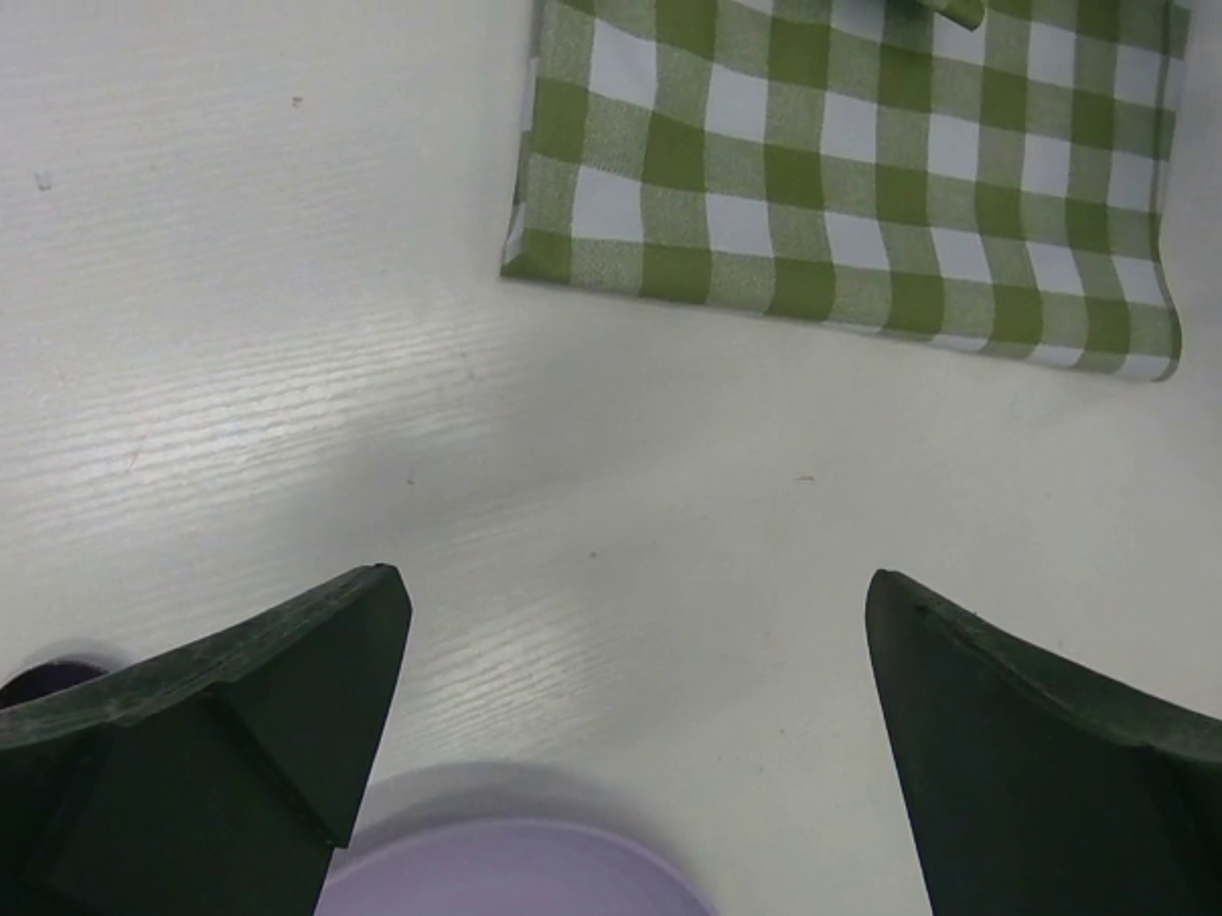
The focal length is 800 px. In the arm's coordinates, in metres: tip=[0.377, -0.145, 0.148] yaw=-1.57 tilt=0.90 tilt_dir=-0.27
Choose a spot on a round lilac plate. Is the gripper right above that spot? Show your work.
Round lilac plate: pixel (483, 896)
Going straight down, the gripper lands at: (508, 529)
Offset right in the image ≈ -0.008 m
Offset up in the image ≈ -0.131 m
Image right, in the arm's axes = (cos(yaw), sin(yaw)) = (cos(-1.57), sin(-1.57)) = (0.001, -1.000)
Image up, in the arm's axes = (-sin(yaw), cos(yaw)) = (1.000, 0.001)
Move = offset right × image right + offset up × image up = -0.008 × (0.001, -1.000) + (-0.131) × (1.000, 0.001) = (-0.131, 0.008) m
Target = tip + move = (0.377, -0.145) + (-0.131, 0.008) = (0.246, -0.137) m
Length of the move = √((-0.131)² + 0.008²) = 0.131 m
Lined up (within 0.02 m)? 0.131 ≥ 0.02, so no
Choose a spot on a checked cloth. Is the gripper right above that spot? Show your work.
Checked cloth: pixel (872, 167)
Going straight down, the gripper lands at: (508, 529)
Offset right in the image ≈ 0.143 m
Offset up in the image ≈ 0.143 m
Image right, in the arm's axes = (cos(yaw), sin(yaw)) = (cos(-1.57), sin(-1.57)) = (0.001, -1.000)
Image up, in the arm's axes = (-sin(yaw), cos(yaw)) = (1.000, 0.001)
Move = offset right × image right + offset up × image up = 0.143 × (0.001, -1.000) + 0.143 × (1.000, 0.001) = (0.143, -0.143) m
Target = tip + move = (0.377, -0.145) + (0.143, -0.143) = (0.520, -0.288) m
Length of the move = √(0.143² + (-0.143)²) = 0.202 m
Lined up (within 0.02 m)? 0.202 ≥ 0.02, so no
